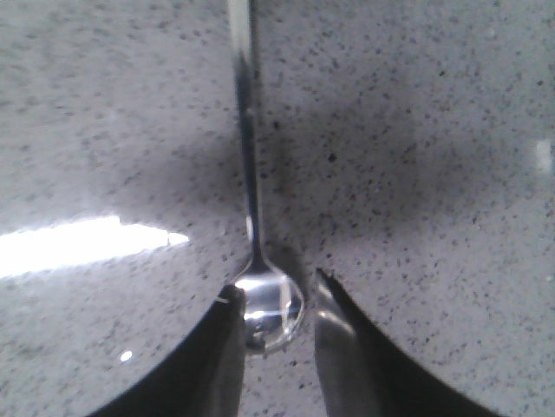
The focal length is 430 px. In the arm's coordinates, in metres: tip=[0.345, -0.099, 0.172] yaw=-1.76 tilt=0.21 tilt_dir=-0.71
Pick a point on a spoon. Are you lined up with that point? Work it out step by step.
Spoon: pixel (269, 334)
Going straight down, the gripper lands at: (267, 249)
Error right in the picture ~ -0.001 m
Error up in the picture ~ -0.039 m
Picture right, in the arm's axes = (cos(yaw), sin(yaw)) = (cos(-1.76), sin(-1.76)) = (-0.188, -0.982)
Picture up, in the arm's axes = (-sin(yaw), cos(yaw)) = (0.982, -0.188)
Move = error right * picture right + error up * picture up = -0.001 * (-0.188, -0.982) + (-0.039) * (0.982, -0.188) = (-0.038, 0.008) m
New position = tip + move = (0.345, -0.099) + (-0.038, 0.008) = (0.307, -0.091) m
Distance to move = sqrt((-0.038)**2 + 0.008**2) = 0.039 m
Lined up (within 0.02 m)? 0.039 >= 0.02, so no
